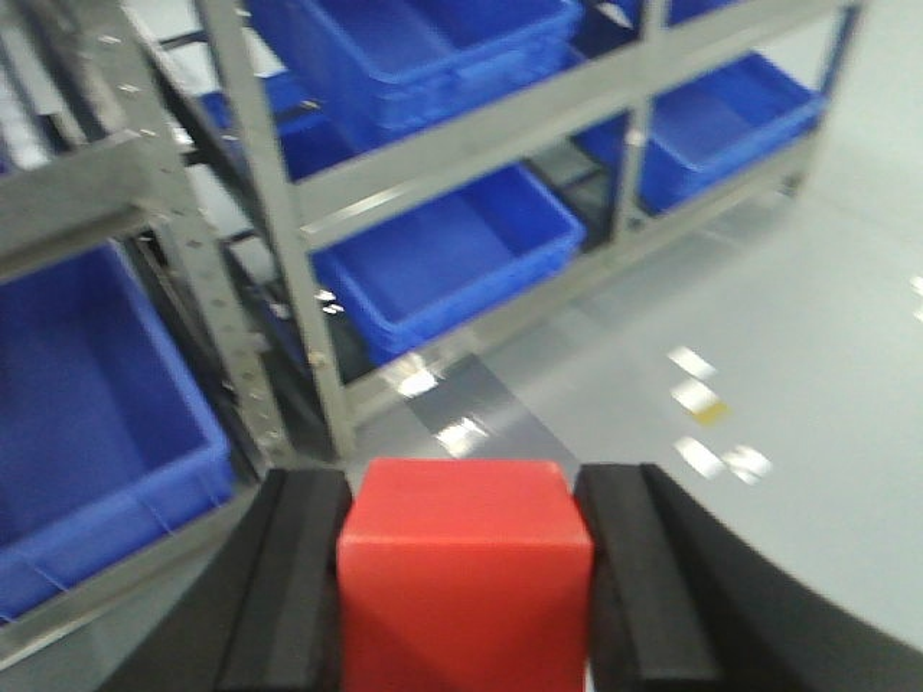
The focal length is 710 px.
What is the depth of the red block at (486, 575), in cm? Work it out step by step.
True span: about 3.5 cm
Edges: (338, 575), (592, 575)
Span in the image = 592 - 338 = 254 px
Depth = focal length * true span / span in the image = 710 * 3.5 / 254 = 9.8 cm
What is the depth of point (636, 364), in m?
1.357
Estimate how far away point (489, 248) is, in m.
1.374
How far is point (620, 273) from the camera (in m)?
1.527
